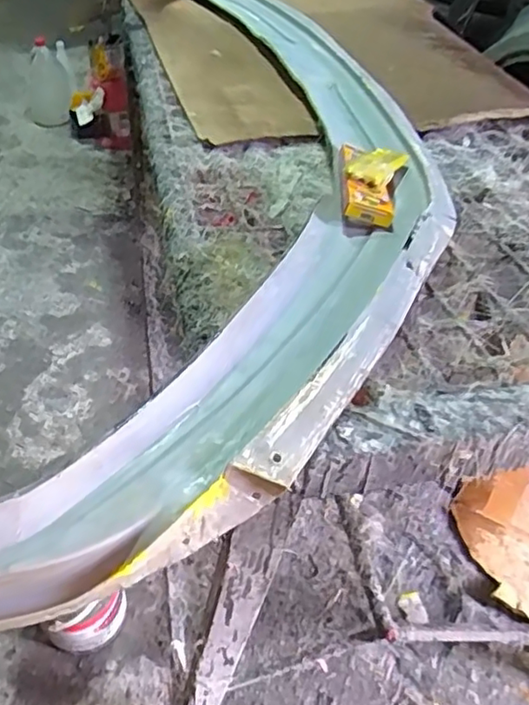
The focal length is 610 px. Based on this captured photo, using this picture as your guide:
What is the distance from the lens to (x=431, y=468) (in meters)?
0.483

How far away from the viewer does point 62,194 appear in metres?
2.139

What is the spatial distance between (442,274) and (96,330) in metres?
1.203

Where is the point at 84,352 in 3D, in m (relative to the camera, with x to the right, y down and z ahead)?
(-0.490, 0.002, 1.614)

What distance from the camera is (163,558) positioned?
0.408 m

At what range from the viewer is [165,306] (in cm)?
118.2

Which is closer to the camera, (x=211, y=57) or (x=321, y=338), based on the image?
(x=321, y=338)

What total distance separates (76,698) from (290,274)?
0.901 m

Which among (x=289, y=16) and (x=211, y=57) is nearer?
(x=211, y=57)

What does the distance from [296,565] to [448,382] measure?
2.703 ft

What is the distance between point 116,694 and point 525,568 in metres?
0.826

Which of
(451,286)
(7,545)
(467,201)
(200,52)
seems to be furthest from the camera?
(200,52)

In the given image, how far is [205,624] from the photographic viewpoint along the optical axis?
2.136ft

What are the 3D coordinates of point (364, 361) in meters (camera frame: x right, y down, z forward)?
(0.079, 0.008, 0.509)

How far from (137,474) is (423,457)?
0.699ft

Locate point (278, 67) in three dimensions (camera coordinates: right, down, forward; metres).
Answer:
(0.020, -0.491, 1.079)

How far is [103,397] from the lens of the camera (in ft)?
4.986

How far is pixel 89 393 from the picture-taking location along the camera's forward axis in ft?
4.999

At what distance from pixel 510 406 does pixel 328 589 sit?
84.1cm

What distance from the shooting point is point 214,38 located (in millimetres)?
1188

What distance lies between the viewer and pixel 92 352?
5.322 feet

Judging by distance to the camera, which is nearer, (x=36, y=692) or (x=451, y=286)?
(x=451, y=286)

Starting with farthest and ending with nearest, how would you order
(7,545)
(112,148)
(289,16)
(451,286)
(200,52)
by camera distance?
(112,148) > (289,16) > (200,52) > (451,286) > (7,545)
